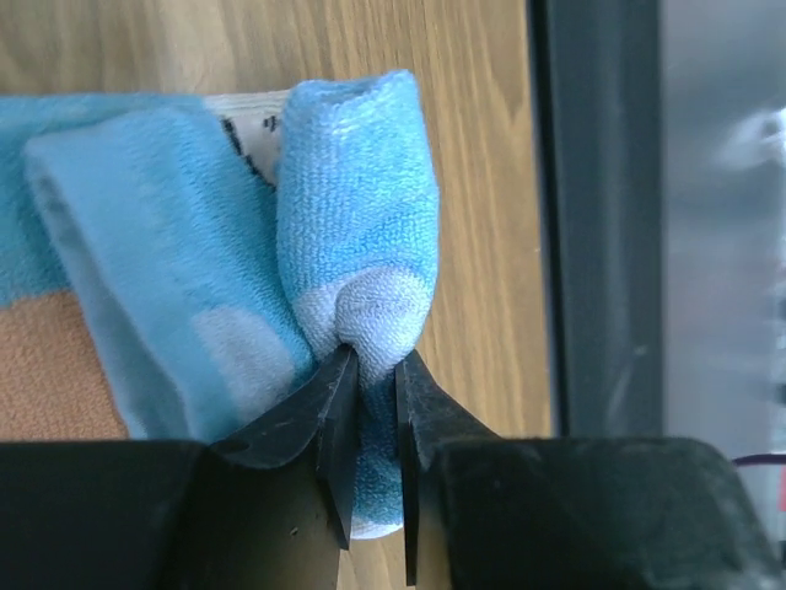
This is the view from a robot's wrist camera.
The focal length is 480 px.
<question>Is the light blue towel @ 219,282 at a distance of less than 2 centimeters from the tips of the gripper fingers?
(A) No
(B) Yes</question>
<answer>(A) No</answer>
